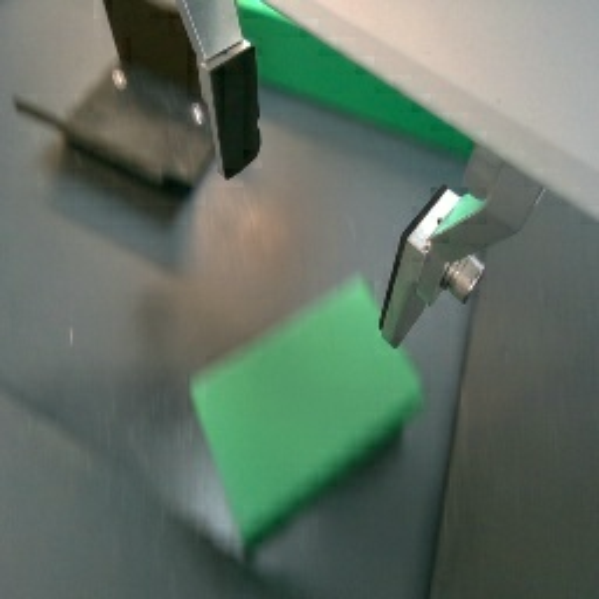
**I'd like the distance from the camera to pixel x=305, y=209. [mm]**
~270 mm.

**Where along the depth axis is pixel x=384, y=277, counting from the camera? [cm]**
~24.9 cm.

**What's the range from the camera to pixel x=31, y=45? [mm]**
~335 mm.

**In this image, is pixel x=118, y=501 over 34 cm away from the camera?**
Nope.

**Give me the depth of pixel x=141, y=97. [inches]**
~11.9 in.

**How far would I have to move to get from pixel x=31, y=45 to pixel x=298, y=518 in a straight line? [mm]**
~387 mm.

